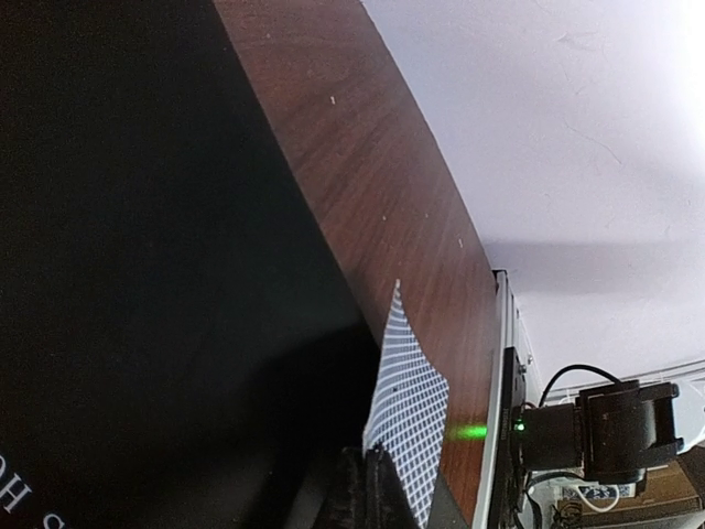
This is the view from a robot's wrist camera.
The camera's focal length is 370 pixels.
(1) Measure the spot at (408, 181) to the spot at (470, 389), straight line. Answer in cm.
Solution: roughly 15.1 cm
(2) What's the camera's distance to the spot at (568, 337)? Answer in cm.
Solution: roughly 46.9 cm
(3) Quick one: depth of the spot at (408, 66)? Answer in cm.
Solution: roughly 31.1 cm
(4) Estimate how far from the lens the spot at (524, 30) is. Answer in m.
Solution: roughly 0.269 m
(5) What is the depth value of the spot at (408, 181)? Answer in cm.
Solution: roughly 23.2 cm
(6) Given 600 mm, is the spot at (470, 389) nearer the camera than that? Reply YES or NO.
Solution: YES
